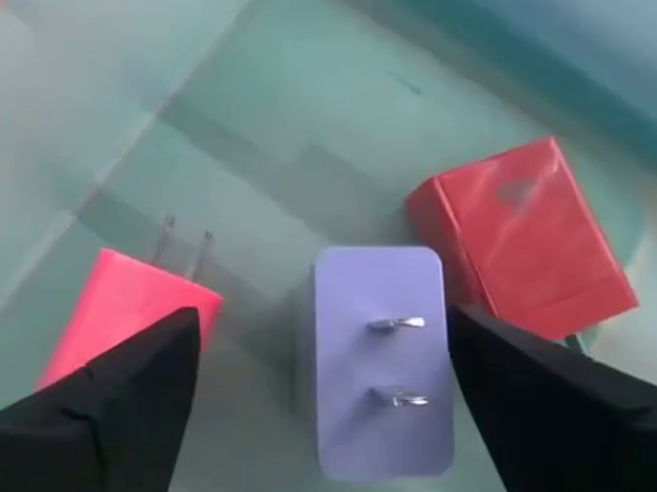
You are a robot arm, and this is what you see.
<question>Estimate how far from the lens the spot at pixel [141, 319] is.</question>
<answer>10.5 cm.</answer>
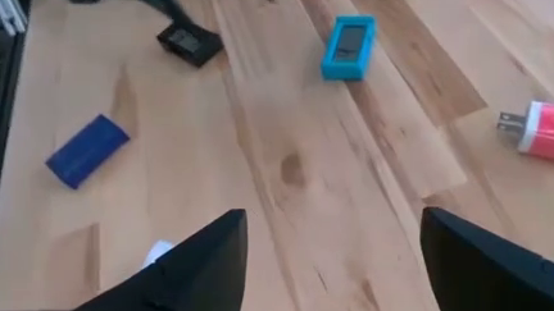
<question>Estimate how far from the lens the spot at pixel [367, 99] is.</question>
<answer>33.0 cm.</answer>
